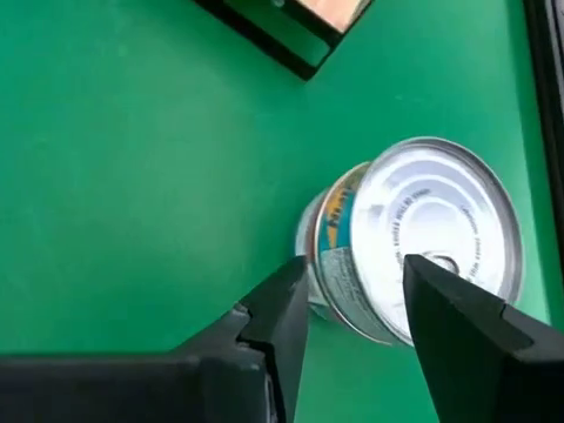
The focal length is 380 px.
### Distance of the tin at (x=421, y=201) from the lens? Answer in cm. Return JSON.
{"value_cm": 14.8}

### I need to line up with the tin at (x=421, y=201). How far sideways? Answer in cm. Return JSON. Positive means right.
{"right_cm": 3.0}

